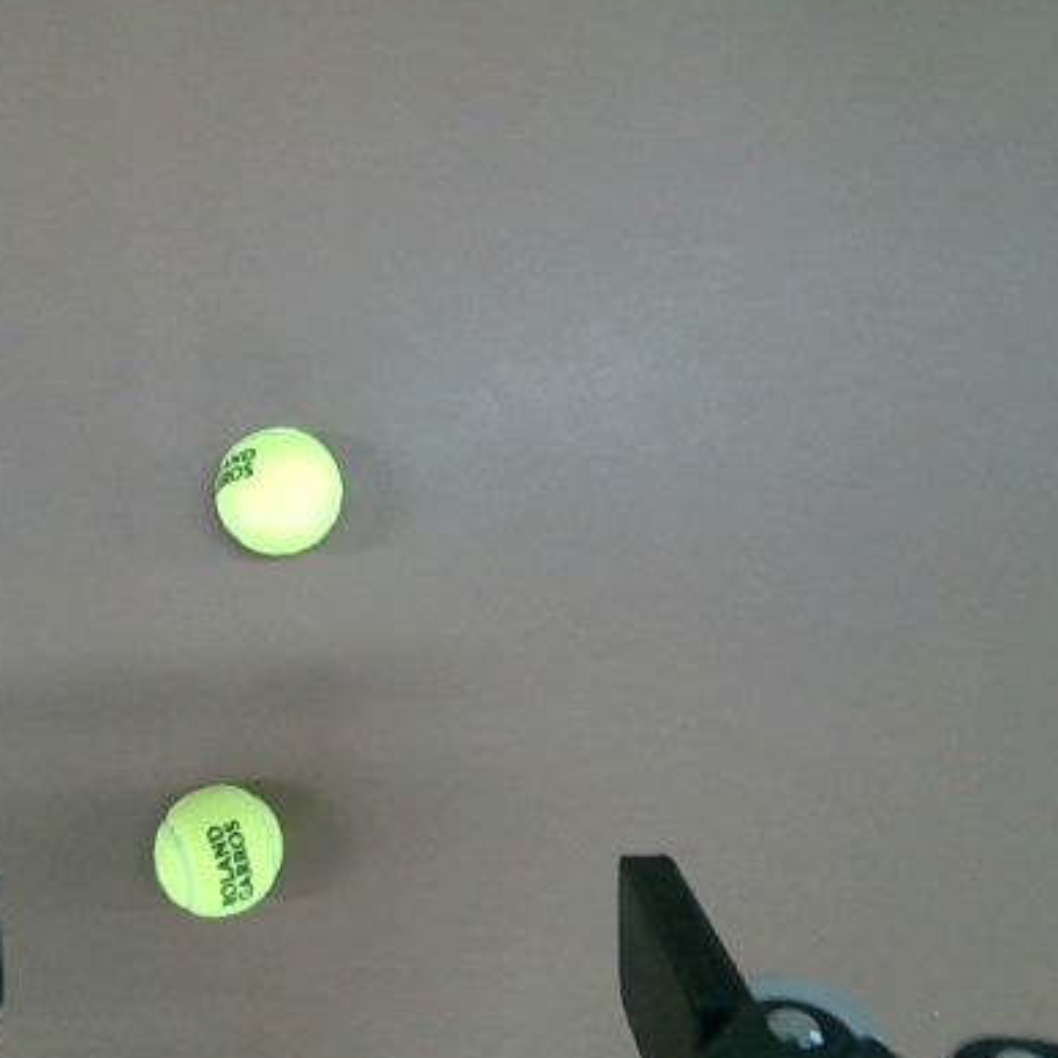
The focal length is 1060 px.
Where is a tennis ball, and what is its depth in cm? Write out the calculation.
Pixel: (218, 841)
Edge pixels: (218, 787), (218, 917)
Span in pixels = 917 - 787 = 130 px
Real span ≈ 6.6 cm
Depth = focal length * real span / span in pixels = 1060 * 6.6 / 130 = 53.8 cm
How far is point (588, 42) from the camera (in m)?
0.598
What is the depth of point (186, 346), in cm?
60.3
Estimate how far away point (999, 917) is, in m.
0.589
